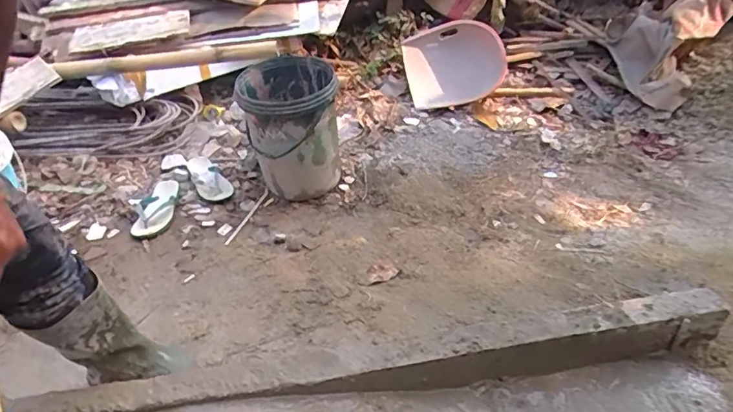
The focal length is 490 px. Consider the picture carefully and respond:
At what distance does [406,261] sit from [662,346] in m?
0.640

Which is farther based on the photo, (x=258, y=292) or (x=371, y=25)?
(x=371, y=25)

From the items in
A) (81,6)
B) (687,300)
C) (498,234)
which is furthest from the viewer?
(81,6)

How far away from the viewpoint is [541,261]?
4.591 feet

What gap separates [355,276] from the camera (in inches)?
52.55

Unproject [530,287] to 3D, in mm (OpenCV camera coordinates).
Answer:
(439, 217, 1319)

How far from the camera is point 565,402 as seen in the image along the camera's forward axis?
1029 millimetres

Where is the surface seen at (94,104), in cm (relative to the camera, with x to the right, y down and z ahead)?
(-110.4, -41.3, 200.1)

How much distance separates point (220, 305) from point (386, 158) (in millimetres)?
829

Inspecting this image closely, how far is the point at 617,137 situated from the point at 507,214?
0.814m

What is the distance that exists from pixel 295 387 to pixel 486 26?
1.851m

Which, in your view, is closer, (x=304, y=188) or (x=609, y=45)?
(x=304, y=188)

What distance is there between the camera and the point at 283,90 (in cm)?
163.2

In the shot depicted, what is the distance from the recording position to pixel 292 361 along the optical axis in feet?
3.128

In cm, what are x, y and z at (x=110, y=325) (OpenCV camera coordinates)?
(-46.8, 21.9, 90.2)

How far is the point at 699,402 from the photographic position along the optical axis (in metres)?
1.036

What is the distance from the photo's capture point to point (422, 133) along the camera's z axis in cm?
195.2

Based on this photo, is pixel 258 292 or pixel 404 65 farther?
pixel 404 65

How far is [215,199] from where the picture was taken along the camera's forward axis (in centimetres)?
160.0

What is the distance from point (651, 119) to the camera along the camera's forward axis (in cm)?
228.9

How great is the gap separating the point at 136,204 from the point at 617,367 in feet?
4.662

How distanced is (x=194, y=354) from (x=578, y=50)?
2399 millimetres

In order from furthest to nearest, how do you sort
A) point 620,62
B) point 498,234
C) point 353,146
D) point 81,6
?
point 620,62 → point 81,6 → point 353,146 → point 498,234
